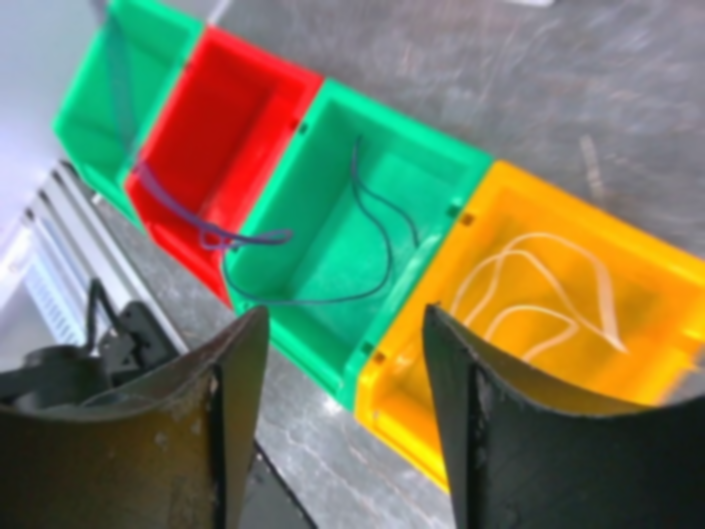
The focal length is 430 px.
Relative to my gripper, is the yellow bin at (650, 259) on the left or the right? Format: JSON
{"result": "right"}
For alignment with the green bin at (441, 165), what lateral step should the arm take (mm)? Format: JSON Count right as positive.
{"right_mm": 58}
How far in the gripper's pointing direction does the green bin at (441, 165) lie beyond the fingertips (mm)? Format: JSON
{"result_mm": 128}
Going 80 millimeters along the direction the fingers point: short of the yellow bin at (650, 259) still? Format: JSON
{"result": false}
